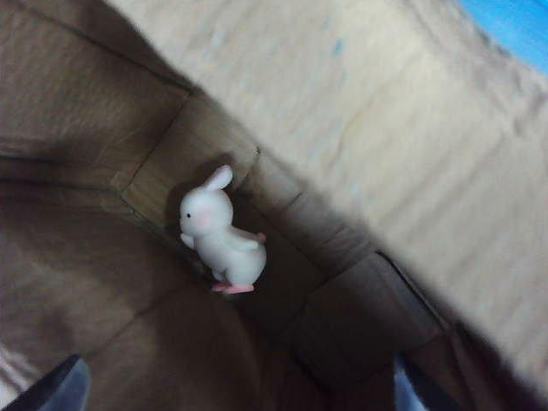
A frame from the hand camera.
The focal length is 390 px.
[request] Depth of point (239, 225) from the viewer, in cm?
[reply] I'd say 24.0 centimeters.
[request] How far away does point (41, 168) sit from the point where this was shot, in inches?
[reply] Around 7.0 inches.
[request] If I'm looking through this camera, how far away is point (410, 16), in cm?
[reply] I'd say 9.2 centimeters.
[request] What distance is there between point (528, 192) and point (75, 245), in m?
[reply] Looks like 0.161 meters.
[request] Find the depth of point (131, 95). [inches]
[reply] The camera is 7.6 inches from point (131, 95).
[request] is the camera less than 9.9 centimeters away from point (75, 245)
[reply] no
